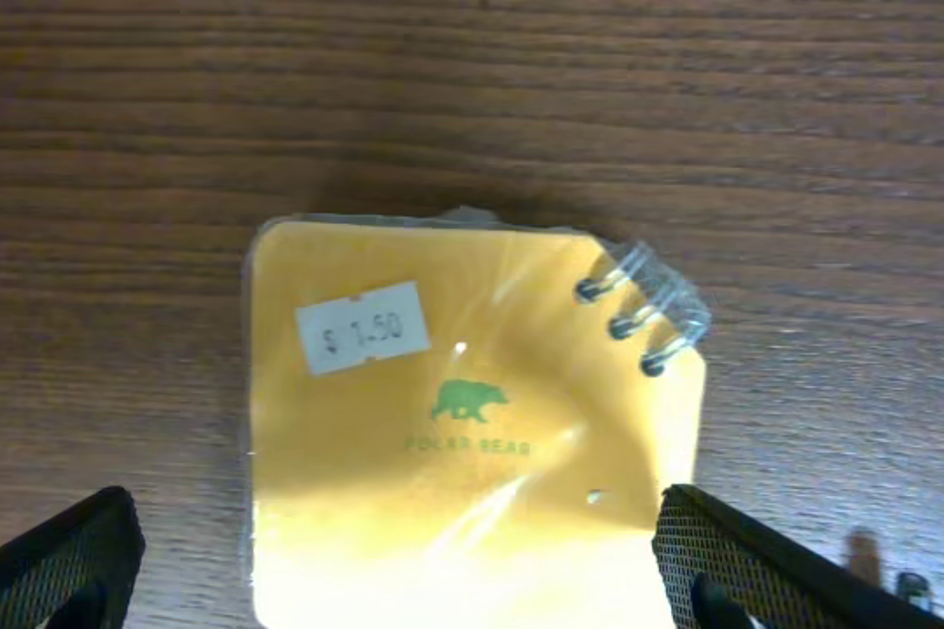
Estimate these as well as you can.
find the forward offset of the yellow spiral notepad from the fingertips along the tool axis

0.9 centimeters

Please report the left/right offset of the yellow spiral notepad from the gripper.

right 1.3 centimeters

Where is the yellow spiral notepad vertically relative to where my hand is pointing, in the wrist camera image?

up 0.9 centimeters

